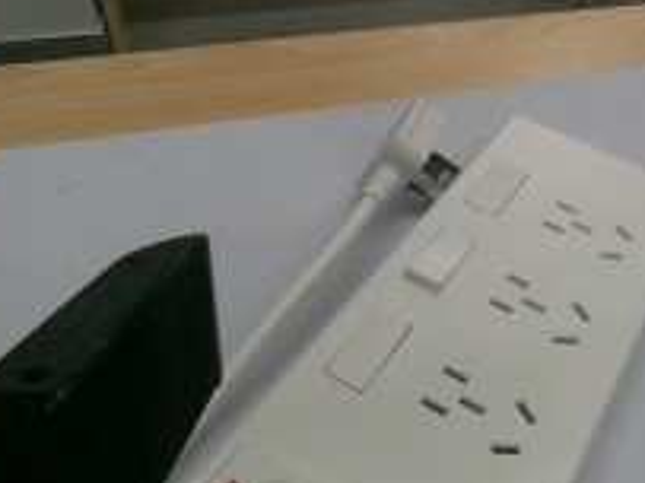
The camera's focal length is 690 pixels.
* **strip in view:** Yes
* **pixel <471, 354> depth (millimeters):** 209
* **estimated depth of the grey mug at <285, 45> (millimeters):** Not visible
